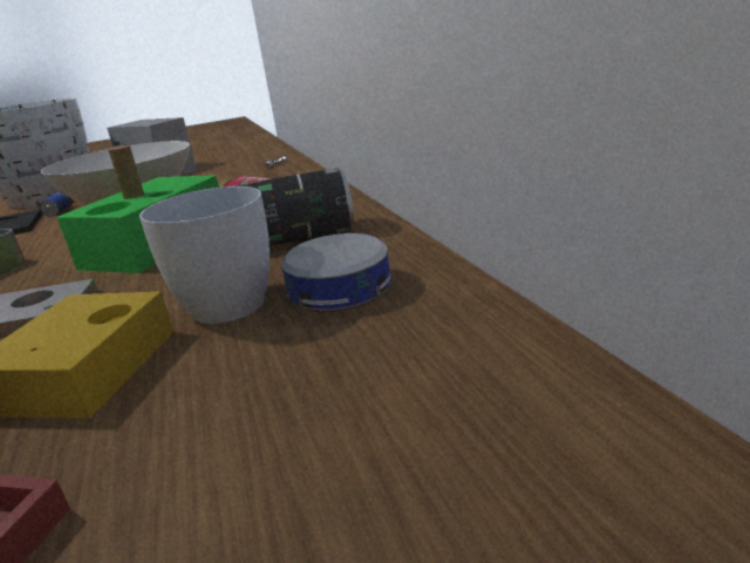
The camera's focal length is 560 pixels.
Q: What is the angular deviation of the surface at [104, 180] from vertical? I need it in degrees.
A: About 27°.
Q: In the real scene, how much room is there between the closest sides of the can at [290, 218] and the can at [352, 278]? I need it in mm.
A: About 74 mm.
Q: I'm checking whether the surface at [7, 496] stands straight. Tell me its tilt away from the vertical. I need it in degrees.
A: About 0°.
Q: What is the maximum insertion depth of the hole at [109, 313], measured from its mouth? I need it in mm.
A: About 8 mm.
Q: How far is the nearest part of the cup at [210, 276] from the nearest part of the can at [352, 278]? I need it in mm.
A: About 10 mm.
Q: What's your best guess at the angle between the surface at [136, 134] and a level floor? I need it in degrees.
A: About 90°.
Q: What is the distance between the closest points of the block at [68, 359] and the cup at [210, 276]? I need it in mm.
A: About 8 mm.
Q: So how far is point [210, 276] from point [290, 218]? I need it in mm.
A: About 160 mm.
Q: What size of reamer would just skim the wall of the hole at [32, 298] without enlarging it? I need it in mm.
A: About 34 mm.
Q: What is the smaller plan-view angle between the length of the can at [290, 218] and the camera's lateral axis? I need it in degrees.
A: About 12°.
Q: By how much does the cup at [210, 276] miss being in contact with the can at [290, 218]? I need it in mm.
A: About 62 mm.
